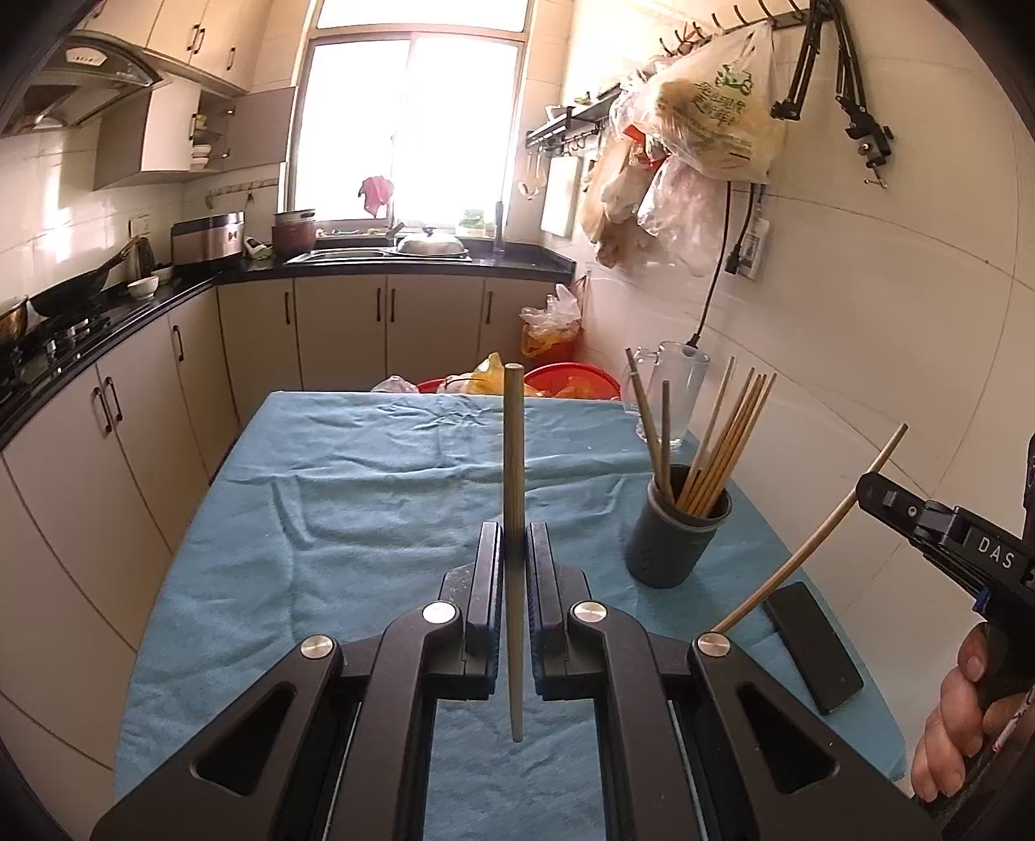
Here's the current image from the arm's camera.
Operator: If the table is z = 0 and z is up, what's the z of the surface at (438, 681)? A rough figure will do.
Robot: around 9 inches
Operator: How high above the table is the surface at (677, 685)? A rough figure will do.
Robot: around 9 inches
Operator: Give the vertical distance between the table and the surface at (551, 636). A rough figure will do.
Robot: around 9 inches
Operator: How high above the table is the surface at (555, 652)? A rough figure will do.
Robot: around 9 inches
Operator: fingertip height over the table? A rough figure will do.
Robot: around 8 inches
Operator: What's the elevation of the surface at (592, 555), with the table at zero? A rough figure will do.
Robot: around 0 inches
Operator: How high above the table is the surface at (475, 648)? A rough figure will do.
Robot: around 9 inches
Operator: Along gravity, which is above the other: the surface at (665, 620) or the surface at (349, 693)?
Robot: the surface at (349, 693)
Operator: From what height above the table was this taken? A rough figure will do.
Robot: around 12 inches
